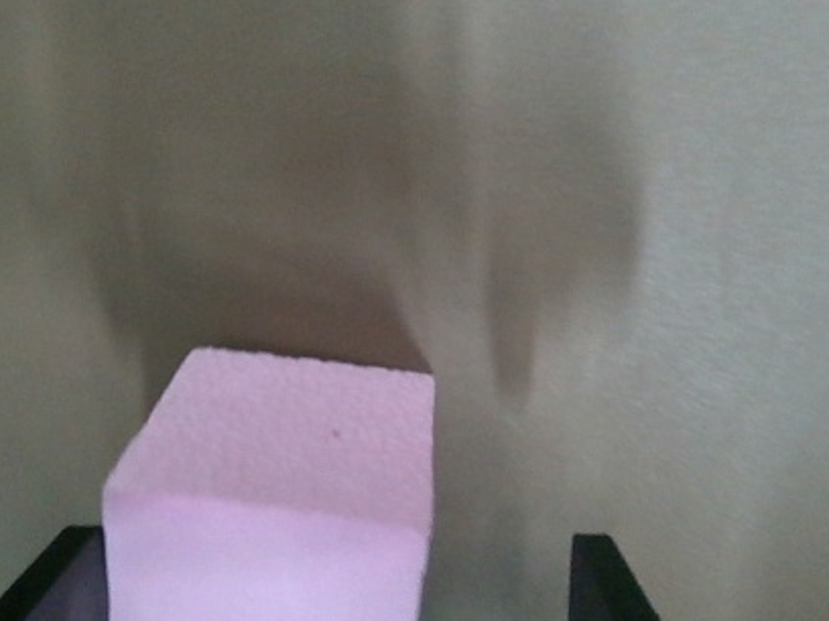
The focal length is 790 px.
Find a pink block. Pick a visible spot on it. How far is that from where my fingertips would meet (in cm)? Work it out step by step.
Where the fingertips would meet: pixel (341, 574), depth ≈ 16.4 cm
Pink block: pixel (269, 502), depth ≈ 13.1 cm
Forward = object depth - fingertip depth = 13.1 - 16.4 = -3.3 cm
Right of the fingertips ≈ -1.0 cm
Down from the fingertips ≈ -2.5 cm
Distance = sqrt(forward^2 + right^2 + down^2) = sqrt((-3.3)^2 + (-1.0)^2 + (-2.5)^2) = 4.3 cm
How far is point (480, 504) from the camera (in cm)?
19.7
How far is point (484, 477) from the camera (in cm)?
19.4
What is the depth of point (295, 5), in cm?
16.6
